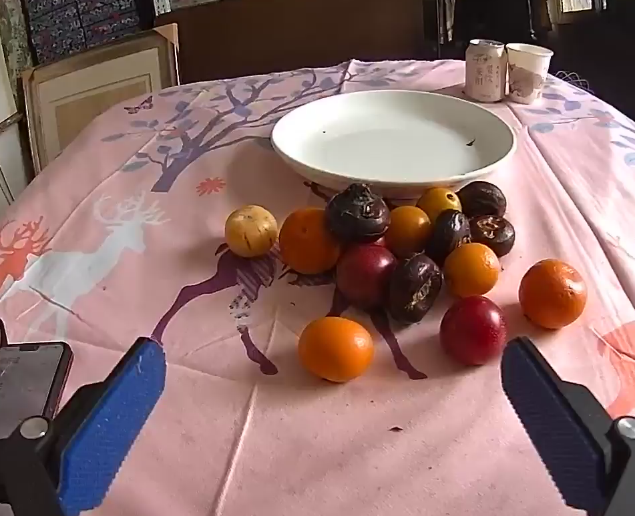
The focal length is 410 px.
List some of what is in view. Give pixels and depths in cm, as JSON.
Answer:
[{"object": "paper cup", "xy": [529, 73], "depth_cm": 49.7}, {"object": "can", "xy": [483, 71], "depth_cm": 52.0}, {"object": "white plate", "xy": [393, 141], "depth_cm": 44.4}, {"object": "bigger orange", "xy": [552, 293], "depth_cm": 21.2}, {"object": "red plum", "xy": [473, 330], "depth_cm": 20.6}]

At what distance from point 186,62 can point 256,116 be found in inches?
33.77

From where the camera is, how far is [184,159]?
18.56 inches

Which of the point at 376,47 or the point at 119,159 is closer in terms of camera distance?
the point at 119,159

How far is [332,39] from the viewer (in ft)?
3.900

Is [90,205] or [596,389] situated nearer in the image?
[596,389]

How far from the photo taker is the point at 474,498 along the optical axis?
0.154 meters

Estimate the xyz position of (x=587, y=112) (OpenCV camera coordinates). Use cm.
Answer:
(39.1, -20.5, 47.4)

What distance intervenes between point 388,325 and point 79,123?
141.9 cm

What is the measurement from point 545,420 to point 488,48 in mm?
574

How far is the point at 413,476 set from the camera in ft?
0.554

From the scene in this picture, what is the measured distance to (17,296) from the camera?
0.292 metres

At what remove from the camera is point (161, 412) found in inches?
8.35

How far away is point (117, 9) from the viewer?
115.4 cm

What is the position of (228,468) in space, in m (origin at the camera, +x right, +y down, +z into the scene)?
(-0.044, 0.105, 0.182)

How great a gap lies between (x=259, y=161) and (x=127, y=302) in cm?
22.2

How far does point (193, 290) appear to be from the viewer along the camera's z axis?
0.293m

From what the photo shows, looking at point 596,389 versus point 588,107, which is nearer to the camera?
point 596,389
